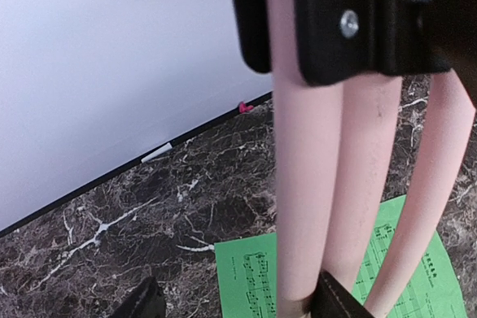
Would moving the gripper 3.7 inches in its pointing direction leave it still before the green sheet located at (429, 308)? No.
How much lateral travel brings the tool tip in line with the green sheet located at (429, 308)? Maybe 23.3 centimeters right.
